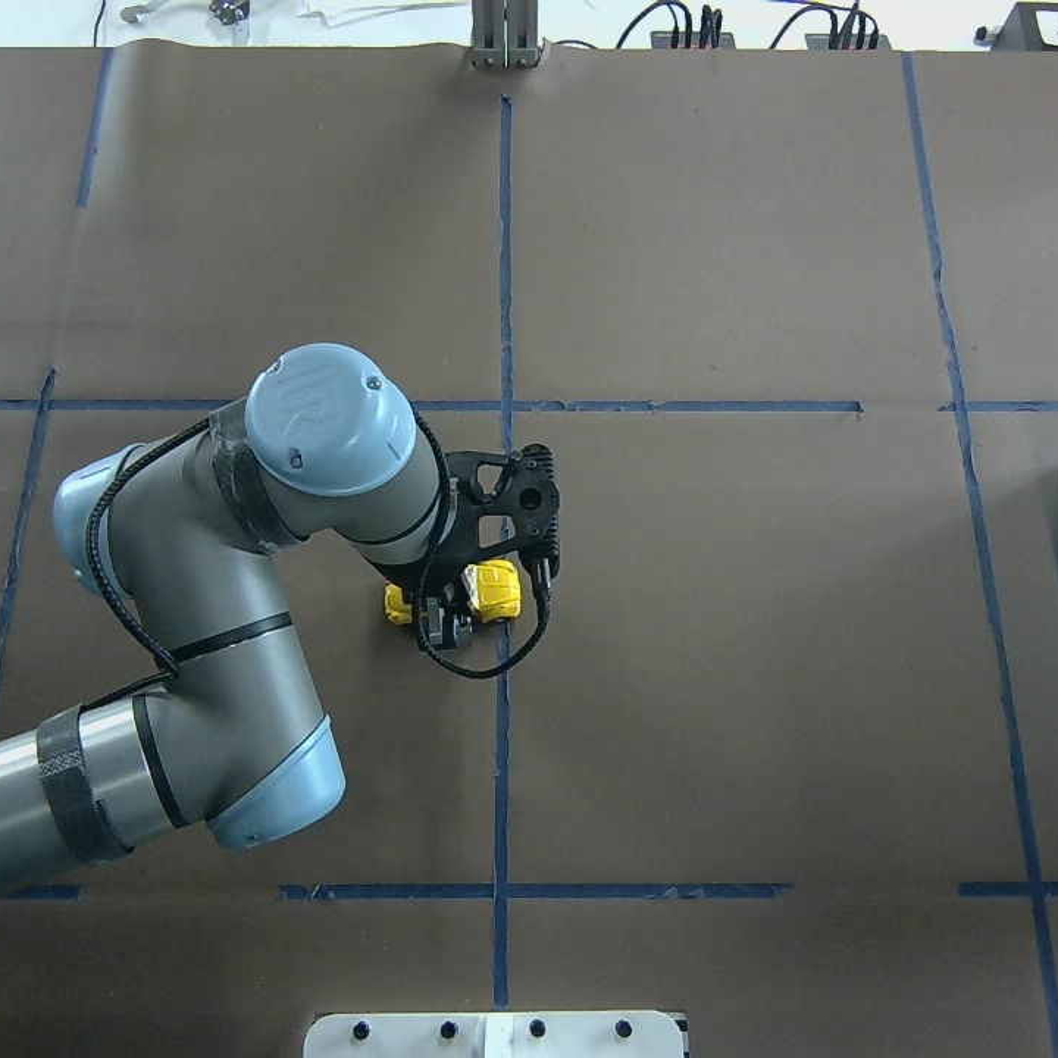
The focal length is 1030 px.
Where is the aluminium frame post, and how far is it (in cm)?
(504, 34), 99.0 cm
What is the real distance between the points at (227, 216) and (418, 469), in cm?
53.7
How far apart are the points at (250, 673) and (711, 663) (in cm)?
40.8
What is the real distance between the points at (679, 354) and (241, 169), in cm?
45.5
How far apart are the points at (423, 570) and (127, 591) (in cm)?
17.9
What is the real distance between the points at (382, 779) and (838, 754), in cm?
35.1
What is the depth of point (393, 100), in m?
1.021
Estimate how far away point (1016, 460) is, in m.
0.886
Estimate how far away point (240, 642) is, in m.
0.533
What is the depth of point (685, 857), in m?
0.766
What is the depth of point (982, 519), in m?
0.859
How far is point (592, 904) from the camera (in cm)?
75.5
